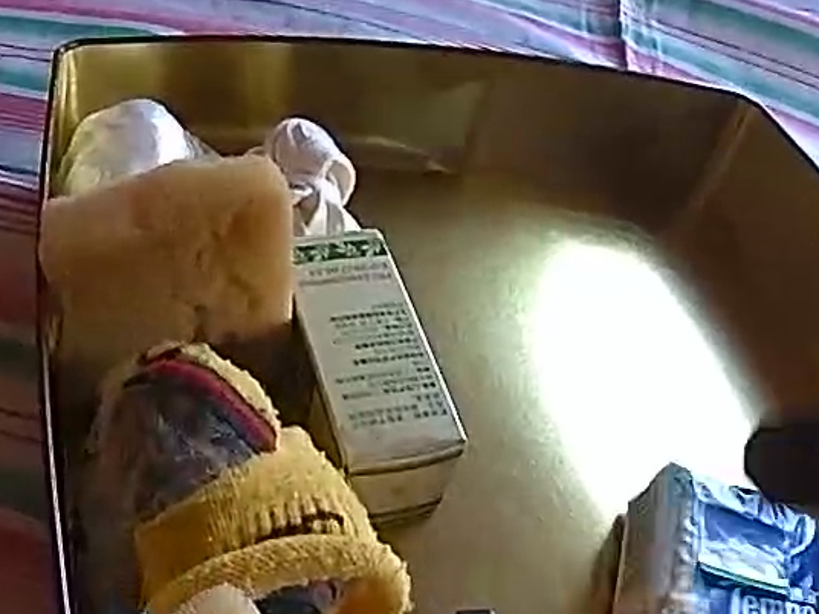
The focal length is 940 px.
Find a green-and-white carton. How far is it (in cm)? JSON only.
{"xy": [375, 374], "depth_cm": 22.4}
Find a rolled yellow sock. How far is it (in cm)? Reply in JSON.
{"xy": [252, 527], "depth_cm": 18.0}
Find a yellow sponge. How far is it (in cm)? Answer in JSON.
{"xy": [168, 268], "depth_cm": 20.6}
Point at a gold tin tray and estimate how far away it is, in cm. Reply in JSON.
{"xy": [764, 176], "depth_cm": 33.7}
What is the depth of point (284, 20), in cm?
40.1
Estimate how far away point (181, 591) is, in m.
0.173
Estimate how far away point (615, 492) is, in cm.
25.9
